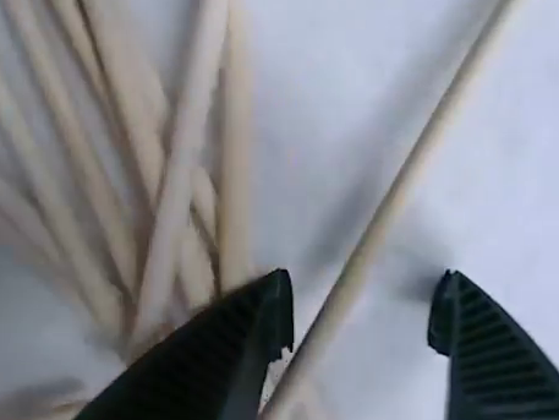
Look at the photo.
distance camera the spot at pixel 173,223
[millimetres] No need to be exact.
~132 millimeters
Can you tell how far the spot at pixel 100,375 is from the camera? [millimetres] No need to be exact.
~147 millimeters
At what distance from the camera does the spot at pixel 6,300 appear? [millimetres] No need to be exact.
~143 millimeters
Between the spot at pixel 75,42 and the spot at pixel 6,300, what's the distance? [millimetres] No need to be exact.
~66 millimeters
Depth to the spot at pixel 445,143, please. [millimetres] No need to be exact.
~126 millimeters
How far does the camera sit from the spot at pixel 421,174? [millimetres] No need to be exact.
~126 millimeters
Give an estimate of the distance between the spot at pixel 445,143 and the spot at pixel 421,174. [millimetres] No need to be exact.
~9 millimeters
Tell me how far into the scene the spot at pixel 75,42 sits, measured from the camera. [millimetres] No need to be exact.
~124 millimeters
